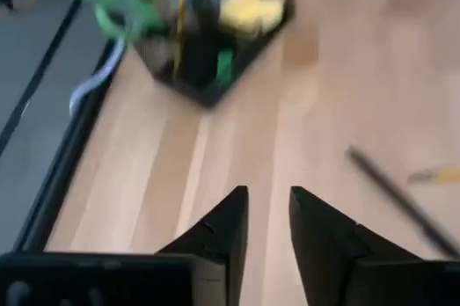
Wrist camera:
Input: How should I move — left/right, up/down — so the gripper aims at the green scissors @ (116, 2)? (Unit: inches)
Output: 5.3 inches to the left, 3.9 inches up
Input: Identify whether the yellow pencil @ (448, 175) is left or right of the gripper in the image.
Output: Right
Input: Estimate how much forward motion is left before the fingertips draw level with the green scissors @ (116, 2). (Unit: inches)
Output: About 8.5 inches
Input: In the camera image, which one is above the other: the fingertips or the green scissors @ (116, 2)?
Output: The green scissors @ (116, 2)
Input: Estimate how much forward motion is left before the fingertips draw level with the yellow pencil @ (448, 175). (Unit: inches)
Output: About 6.4 inches
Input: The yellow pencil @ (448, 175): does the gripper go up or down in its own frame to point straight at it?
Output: Down
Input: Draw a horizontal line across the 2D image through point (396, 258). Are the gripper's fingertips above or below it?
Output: Above
